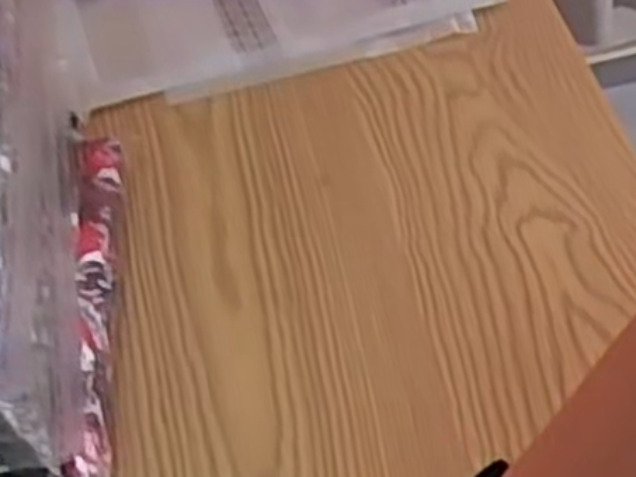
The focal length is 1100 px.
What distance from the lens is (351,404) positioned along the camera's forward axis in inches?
23.13

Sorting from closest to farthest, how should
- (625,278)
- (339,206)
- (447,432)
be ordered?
(447,432) < (625,278) < (339,206)

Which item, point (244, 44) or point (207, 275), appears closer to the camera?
point (207, 275)

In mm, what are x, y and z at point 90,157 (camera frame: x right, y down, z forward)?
(-137, -49, 691)

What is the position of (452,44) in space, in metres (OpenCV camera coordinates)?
(0.099, -0.143, 0.810)

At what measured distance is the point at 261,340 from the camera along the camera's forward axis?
2.091ft

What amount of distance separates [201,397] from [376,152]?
0.708 ft

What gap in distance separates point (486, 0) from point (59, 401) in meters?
0.466

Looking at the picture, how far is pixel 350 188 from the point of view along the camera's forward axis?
71.7cm

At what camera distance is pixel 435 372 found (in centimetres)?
59.5

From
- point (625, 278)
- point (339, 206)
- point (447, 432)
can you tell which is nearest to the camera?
point (447, 432)

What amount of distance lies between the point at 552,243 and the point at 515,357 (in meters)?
0.098

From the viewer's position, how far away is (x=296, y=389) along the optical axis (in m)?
0.602

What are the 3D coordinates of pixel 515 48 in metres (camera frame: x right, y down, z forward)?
(0.144, -0.139, 0.797)

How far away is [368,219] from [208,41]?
227 mm

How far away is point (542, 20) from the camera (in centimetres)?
82.2

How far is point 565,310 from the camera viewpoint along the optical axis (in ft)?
2.007

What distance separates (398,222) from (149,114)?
0.206 m

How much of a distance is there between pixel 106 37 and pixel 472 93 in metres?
0.275

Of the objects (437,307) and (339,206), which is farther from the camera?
(339,206)

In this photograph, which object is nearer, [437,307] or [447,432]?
[447,432]

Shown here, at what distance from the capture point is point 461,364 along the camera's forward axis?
0.599 metres

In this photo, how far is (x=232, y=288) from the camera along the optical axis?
66.9 centimetres
